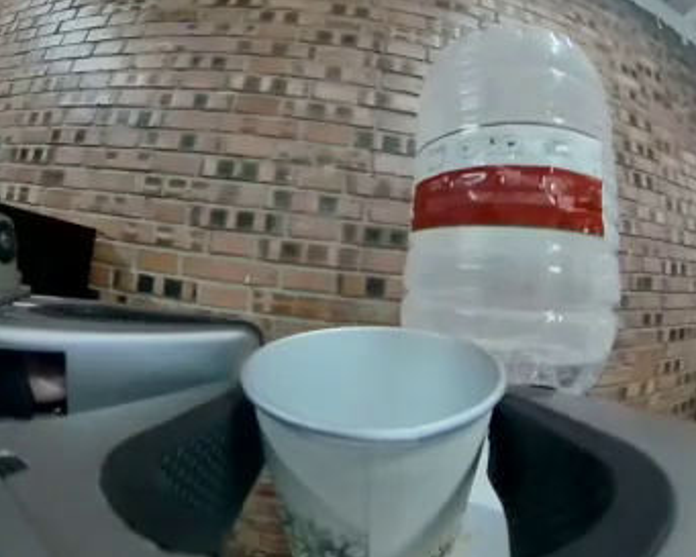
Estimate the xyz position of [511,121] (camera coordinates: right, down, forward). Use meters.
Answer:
(0.145, -0.137, 0.228)

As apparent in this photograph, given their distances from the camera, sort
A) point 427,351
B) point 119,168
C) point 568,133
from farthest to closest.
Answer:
point 119,168, point 568,133, point 427,351

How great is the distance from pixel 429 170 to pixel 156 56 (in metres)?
0.890

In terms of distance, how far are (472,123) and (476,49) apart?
96 millimetres

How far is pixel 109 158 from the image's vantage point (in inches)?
26.15

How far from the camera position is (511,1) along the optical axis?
28.06 inches

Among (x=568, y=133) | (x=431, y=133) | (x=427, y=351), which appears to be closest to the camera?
(x=427, y=351)

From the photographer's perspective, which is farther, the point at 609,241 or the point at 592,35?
the point at 592,35

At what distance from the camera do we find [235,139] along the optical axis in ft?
2.237

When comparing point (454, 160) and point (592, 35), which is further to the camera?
point (592, 35)

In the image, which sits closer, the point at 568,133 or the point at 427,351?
the point at 427,351

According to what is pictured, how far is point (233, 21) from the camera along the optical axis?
2.199 feet

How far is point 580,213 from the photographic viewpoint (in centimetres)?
21.3

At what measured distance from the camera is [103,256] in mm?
671

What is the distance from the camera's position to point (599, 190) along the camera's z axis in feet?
0.709

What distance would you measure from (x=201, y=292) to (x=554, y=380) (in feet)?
2.262

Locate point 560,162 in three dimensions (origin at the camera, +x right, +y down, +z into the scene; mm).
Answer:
(181, -95, 214)

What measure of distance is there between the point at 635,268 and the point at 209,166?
1279 millimetres

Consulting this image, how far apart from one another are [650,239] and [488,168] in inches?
40.28

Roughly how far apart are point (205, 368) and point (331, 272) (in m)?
0.601

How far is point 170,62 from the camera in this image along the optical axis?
26.17 inches

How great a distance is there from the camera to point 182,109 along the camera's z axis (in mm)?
671

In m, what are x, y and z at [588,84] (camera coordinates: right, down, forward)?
(0.241, -0.188, 0.217)
